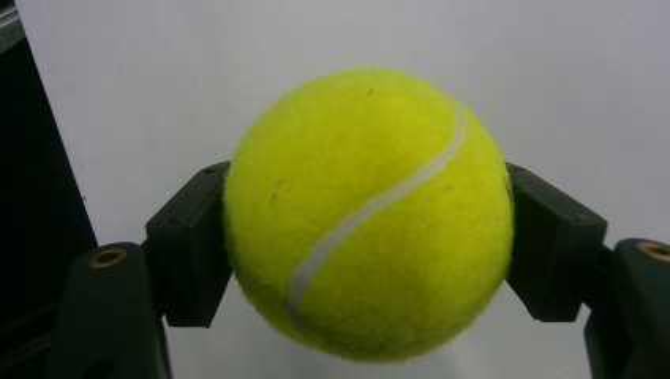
Query: Please compare pixel column 203, row 251 and pixel column 180, row 356 and say which is nearer to the camera.
Result: Pixel column 203, row 251
Query: Guess how far pixel column 103, row 46 is from the lens.
Result: 8.7 in
Query: Can you tell how far pixel column 368, row 292 is from the camera?
Result: 2.5 in
